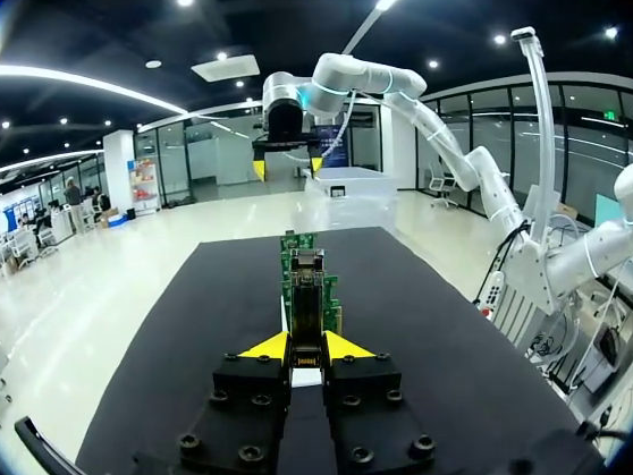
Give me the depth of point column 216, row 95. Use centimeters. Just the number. 429.8
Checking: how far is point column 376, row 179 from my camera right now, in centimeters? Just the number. 258.9
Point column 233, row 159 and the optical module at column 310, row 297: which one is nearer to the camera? optical module at column 310, row 297
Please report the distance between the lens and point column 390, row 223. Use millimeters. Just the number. 2775
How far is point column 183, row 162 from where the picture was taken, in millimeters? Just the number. 5111
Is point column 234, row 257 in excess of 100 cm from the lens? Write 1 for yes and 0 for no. 0
